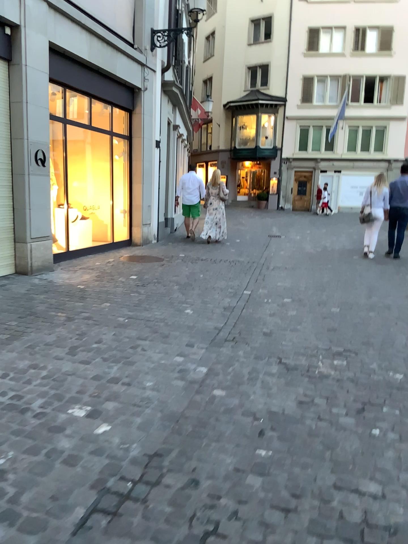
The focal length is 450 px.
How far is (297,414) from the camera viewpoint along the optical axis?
2.63 metres

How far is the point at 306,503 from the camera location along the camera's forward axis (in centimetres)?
188

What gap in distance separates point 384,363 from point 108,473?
2.24 metres

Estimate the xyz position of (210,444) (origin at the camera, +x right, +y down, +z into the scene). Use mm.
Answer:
(37, 919, 2328)

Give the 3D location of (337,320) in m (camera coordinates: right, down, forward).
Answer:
(1.31, 0.53, 4.40)

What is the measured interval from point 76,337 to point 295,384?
6.04 ft

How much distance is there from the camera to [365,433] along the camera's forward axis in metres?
2.43

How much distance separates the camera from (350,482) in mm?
2021

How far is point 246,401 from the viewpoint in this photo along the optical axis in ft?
9.16

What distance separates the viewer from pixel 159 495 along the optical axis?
1946mm

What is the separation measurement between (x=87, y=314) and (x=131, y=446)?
227 cm

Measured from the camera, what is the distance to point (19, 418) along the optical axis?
2.50 meters

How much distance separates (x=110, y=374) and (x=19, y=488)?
3.97 ft

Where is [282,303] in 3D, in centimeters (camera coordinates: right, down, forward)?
(88, 42, 498)

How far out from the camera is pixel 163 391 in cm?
293

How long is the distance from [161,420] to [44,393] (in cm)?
79

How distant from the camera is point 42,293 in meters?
4.95
